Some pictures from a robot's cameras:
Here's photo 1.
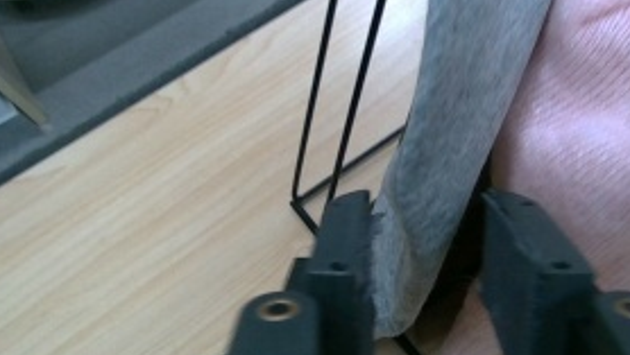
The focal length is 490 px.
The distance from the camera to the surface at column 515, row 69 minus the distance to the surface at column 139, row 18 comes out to -139.2 centimetres.
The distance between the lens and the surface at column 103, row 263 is 29.2 centimetres.
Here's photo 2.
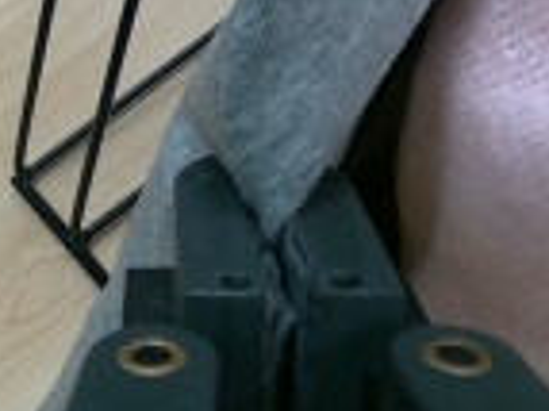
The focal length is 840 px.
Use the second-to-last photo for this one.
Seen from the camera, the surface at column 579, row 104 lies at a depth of 9.7 centimetres.
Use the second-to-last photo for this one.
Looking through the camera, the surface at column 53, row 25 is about 156.4 centimetres away.
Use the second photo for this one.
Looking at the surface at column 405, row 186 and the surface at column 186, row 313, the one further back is the surface at column 405, row 186.
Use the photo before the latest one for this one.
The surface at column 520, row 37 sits 9.9 centimetres from the camera.
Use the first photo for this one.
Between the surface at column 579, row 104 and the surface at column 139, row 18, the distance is 155.4 centimetres.
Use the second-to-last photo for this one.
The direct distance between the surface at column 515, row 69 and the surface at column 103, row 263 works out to 26.3 centimetres.
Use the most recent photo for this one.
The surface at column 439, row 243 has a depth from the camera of 10.3 centimetres.
